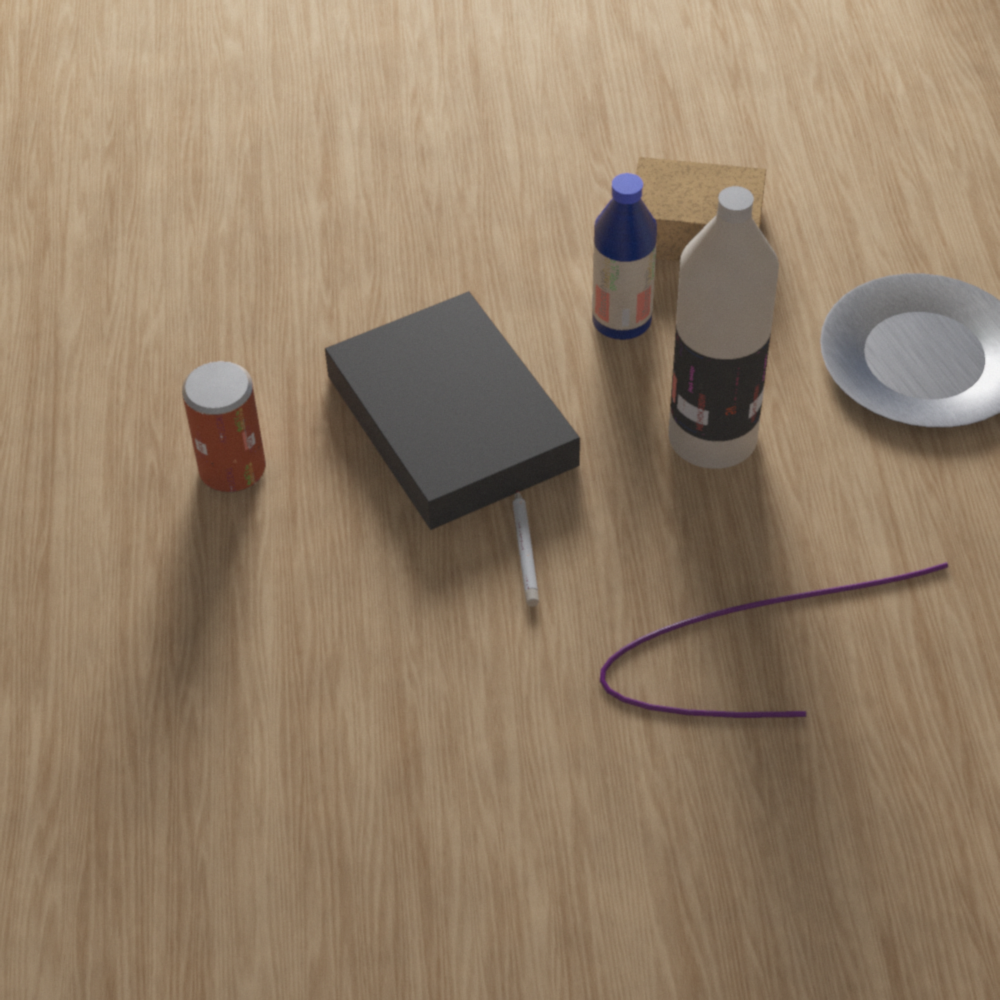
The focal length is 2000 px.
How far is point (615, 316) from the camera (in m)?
2.031
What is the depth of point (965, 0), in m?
2.399
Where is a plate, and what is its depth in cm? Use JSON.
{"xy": [917, 349], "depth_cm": 203.4}
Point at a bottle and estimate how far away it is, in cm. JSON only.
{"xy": [722, 336], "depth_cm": 180.2}
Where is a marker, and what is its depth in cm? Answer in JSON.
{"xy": [525, 551], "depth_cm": 186.9}
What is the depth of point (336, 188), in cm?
220.9
